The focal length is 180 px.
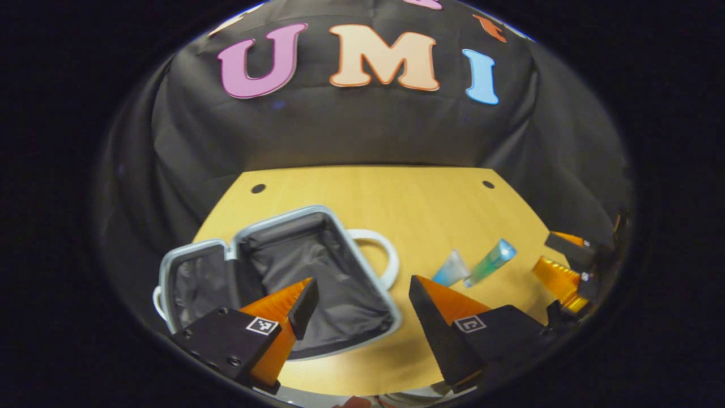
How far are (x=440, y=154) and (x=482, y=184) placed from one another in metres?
0.223

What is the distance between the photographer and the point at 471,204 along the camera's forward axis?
19.99 inches

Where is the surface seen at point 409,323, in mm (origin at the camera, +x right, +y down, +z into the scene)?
(78, 225, 244)

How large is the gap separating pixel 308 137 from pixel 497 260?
0.623 metres

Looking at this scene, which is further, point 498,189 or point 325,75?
point 498,189

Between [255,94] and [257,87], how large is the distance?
29 millimetres

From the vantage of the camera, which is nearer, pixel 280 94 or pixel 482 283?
pixel 482 283

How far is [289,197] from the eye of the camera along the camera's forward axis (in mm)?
512

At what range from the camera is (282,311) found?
7.9cm

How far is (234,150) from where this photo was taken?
0.525 m

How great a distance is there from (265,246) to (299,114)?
0.448 metres

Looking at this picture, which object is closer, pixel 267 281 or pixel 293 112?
pixel 267 281

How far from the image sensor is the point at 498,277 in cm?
29.9

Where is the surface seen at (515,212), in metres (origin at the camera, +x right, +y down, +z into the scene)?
(0.546, 0.021, 0.480)

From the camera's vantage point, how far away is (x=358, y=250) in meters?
0.296

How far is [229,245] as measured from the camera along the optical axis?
0.913 feet

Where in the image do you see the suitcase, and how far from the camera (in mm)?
(294, 272), 311 mm

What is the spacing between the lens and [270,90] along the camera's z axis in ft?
1.259
